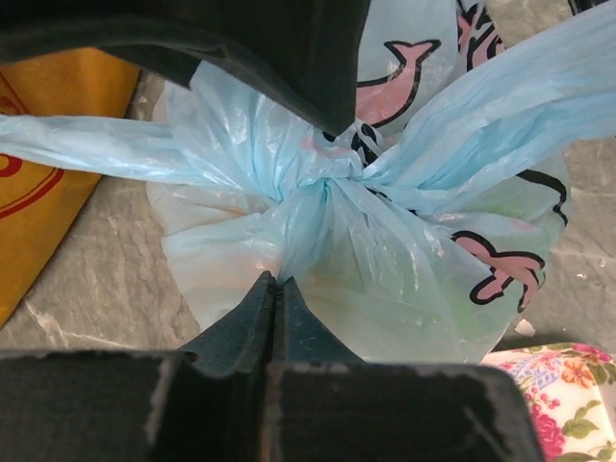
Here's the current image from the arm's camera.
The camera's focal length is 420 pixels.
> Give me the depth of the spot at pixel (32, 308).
The camera is 35.0 cm from the spot at pixel (32, 308).
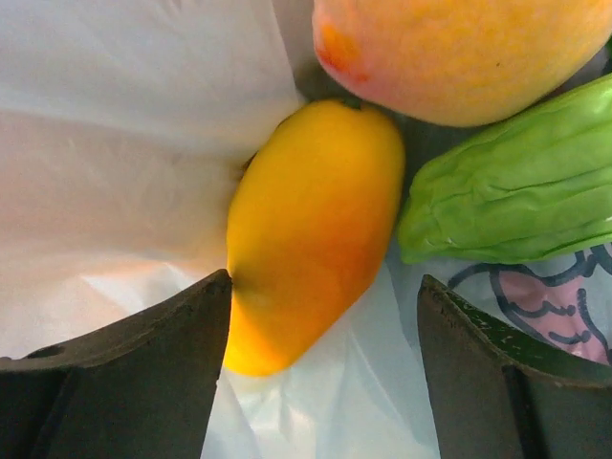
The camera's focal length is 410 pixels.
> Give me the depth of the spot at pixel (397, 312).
The camera is 18.2 cm from the spot at pixel (397, 312).
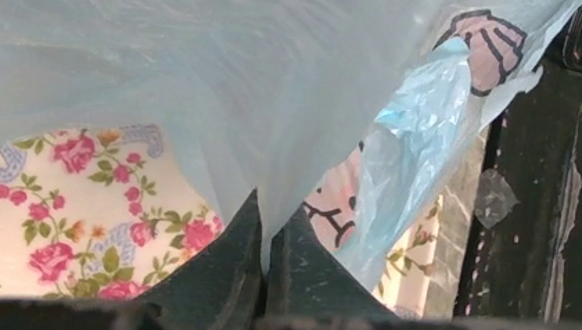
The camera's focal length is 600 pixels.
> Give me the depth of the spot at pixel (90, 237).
The camera is 30.2 cm from the spot at pixel (90, 237).
